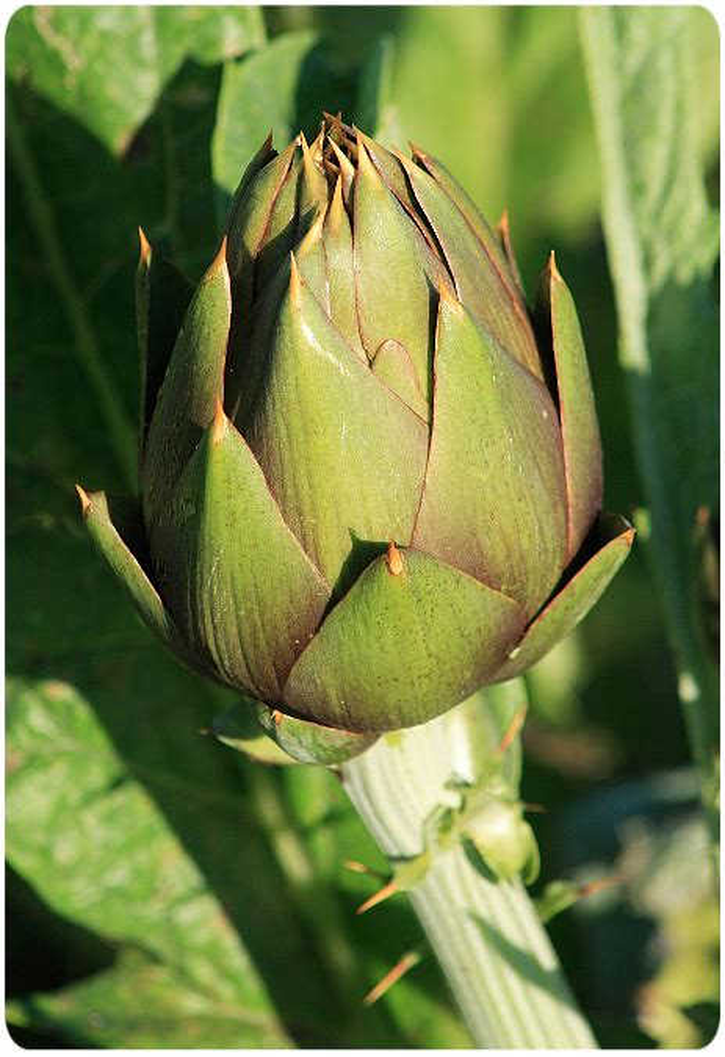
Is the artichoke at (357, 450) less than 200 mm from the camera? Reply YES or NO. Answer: NO
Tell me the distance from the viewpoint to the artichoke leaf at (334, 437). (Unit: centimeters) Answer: 35.2 cm
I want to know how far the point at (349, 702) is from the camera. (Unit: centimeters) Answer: 36.4 cm
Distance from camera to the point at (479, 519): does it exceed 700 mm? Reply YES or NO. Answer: NO
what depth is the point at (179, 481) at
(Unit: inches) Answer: 14.3 in
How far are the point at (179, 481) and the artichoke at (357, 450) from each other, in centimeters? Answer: 3.1 cm
